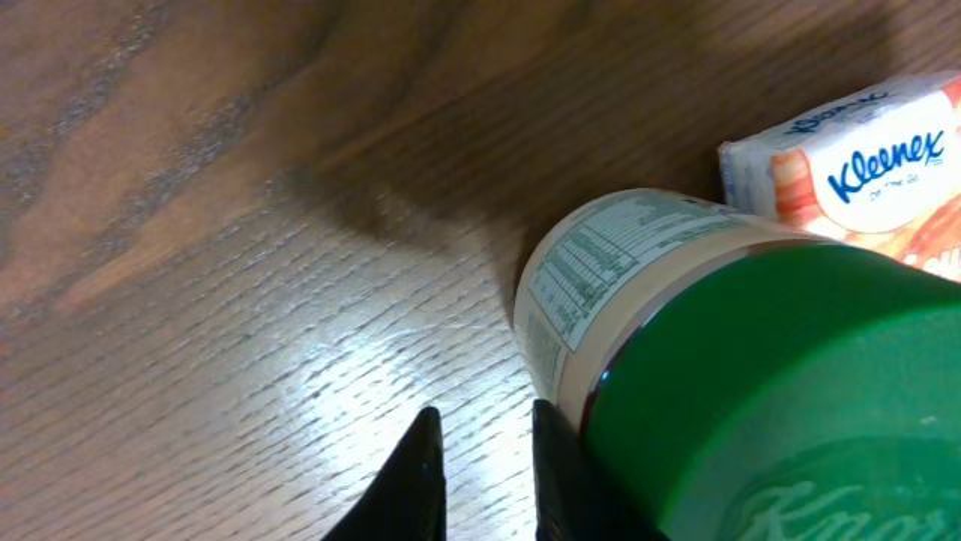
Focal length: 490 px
In the wrist camera view, aligning the jaws with the green-lidded jar near 721,361 takes a move of 3.2 cm to the right and 3.4 cm up.
In the wrist camera view, aligning the jaws with the Kleenex tissue pack near 849,167 takes a move of 8.2 cm to the right and 4.7 cm up.
